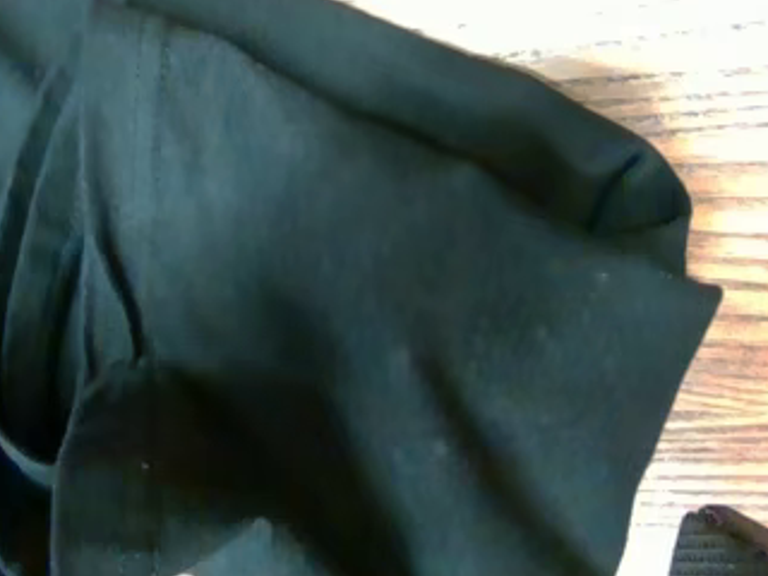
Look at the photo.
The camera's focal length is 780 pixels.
[INFO] end effector lateral offset to the black garment at [51, 224]: 7.5 centimetres to the left
[INFO] the black garment at [51, 224] forward distance from tips along the gripper's pointing direction: 13.6 centimetres
